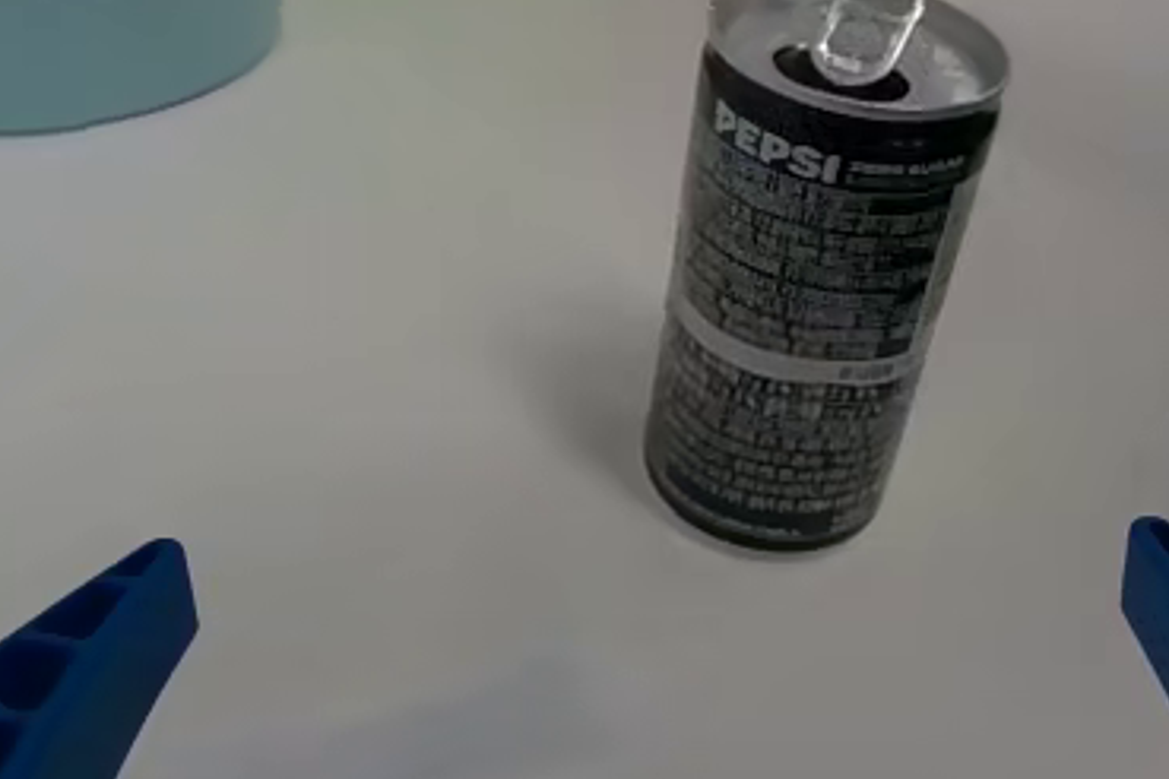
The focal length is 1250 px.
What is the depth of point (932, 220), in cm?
20.8
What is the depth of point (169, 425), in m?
0.259
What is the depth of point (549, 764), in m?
0.205
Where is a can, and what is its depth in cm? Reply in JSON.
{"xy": [831, 178], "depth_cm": 19.9}
